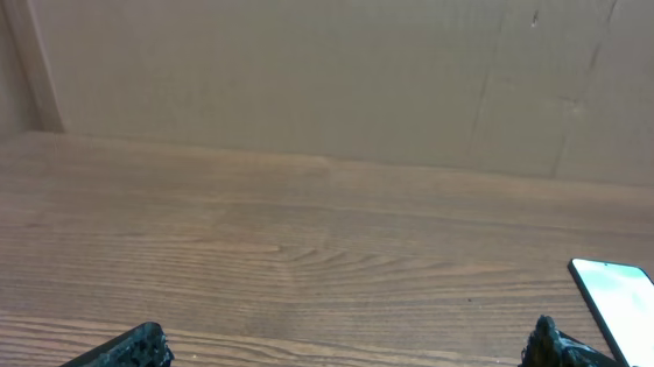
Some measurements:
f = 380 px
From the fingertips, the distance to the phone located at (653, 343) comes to fourteen inches.
